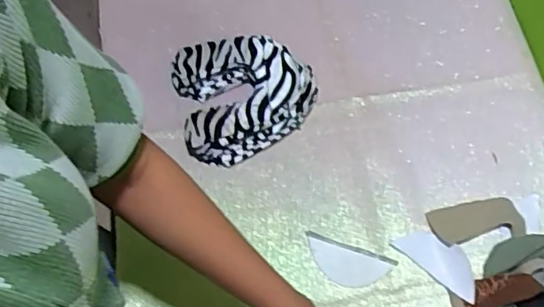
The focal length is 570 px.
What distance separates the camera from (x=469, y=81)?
80.7 centimetres

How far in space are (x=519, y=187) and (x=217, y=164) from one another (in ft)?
1.280

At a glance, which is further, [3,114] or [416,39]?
[416,39]

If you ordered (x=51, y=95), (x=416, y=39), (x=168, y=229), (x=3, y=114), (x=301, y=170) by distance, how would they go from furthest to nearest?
(x=416, y=39) → (x=301, y=170) → (x=168, y=229) → (x=51, y=95) → (x=3, y=114)

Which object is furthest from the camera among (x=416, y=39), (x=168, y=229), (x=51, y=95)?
(x=416, y=39)

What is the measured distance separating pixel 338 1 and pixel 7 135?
66.7cm

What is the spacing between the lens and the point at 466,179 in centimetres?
74.2

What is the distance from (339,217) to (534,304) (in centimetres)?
23.7

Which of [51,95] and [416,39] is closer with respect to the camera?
[51,95]

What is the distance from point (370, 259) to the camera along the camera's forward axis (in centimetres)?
69.5

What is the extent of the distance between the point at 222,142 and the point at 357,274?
0.234 meters

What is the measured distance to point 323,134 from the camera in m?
0.767

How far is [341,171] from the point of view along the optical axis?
744 mm

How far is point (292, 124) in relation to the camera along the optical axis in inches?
29.67

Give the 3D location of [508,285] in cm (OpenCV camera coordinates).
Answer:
(26.7, 14.8, 64.4)

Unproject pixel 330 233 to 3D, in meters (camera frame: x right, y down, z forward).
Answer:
(0.073, 0.100, 0.709)

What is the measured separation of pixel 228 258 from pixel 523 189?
1.457 ft

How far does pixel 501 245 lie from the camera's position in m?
0.700

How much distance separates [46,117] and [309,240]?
43.2 cm

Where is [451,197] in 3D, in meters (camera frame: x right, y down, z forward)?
(0.229, 0.056, 0.732)

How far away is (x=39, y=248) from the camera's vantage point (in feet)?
0.927

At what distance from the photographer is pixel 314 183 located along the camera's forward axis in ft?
2.419

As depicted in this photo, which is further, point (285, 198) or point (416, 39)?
point (416, 39)
